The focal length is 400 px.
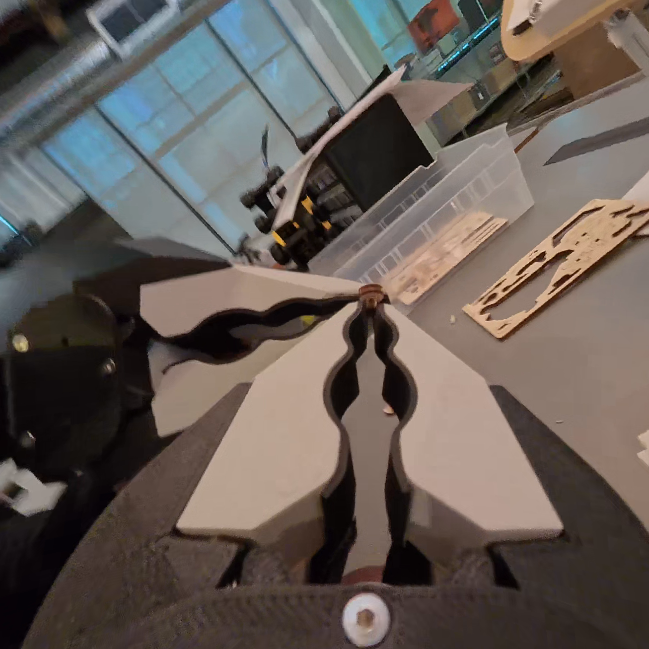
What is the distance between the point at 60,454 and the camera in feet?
0.55

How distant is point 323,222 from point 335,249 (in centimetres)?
69.8

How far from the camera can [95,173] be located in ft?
15.37

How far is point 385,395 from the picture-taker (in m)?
0.11

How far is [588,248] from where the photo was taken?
1.050 ft

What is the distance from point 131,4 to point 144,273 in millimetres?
4712

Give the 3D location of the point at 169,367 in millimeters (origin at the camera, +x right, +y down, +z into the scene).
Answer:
(-60, 18, 168)

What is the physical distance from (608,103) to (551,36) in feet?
1.35

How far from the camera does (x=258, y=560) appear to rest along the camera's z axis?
5.9 centimetres

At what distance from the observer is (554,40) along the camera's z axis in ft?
0.96

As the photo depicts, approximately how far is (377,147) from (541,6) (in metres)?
0.43

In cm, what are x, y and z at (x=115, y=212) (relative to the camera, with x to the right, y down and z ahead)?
(-222.1, -120.4, 476.5)

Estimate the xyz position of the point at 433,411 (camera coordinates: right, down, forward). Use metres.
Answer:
(0.024, 0.019, 0.084)

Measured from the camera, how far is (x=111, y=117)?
4656 mm

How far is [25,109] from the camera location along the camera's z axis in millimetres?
3792

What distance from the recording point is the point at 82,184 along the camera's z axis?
15.287ft

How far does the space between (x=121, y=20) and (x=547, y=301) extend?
4686 mm
